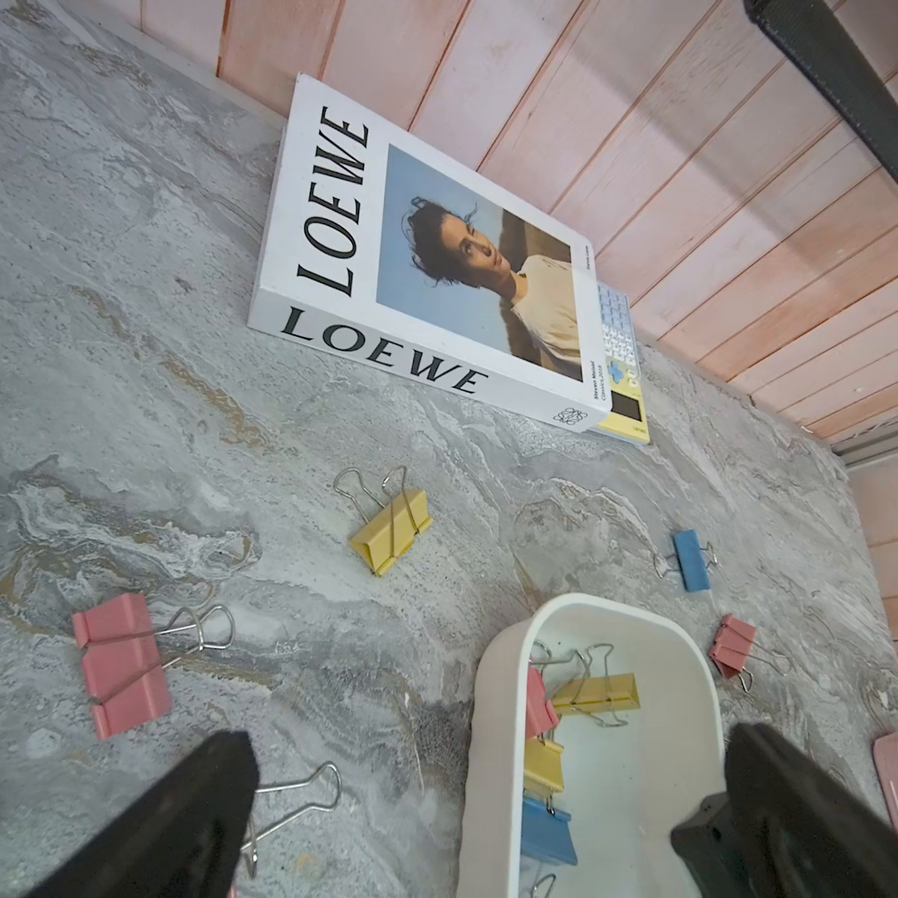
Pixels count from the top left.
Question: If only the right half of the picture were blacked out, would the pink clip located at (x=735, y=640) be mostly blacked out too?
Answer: yes

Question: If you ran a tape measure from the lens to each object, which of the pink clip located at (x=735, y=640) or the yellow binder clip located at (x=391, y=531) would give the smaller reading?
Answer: the yellow binder clip

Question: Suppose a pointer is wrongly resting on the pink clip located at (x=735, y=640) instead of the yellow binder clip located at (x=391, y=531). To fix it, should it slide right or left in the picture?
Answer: left

